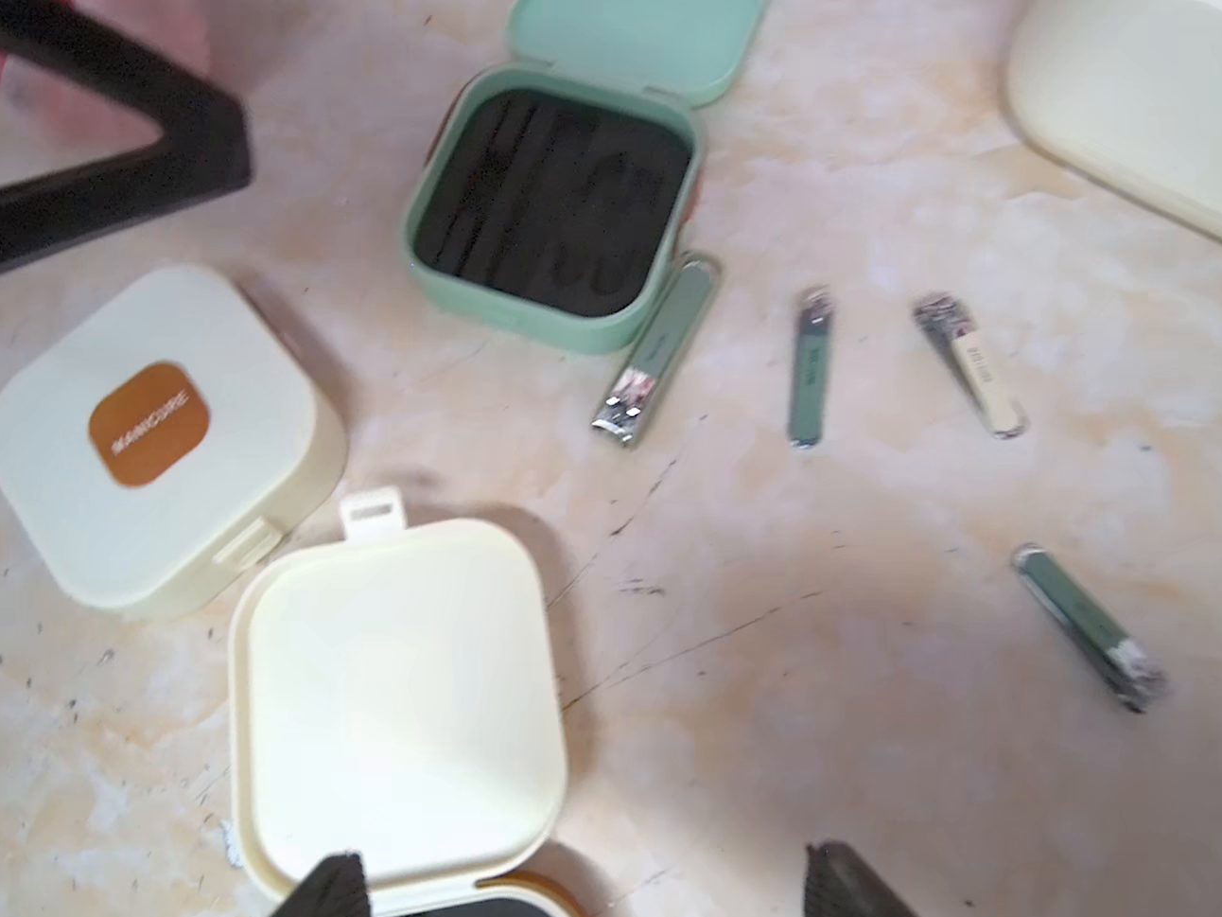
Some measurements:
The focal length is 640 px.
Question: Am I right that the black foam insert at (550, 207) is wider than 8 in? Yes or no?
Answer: no

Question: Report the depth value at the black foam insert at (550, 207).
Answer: 272 mm

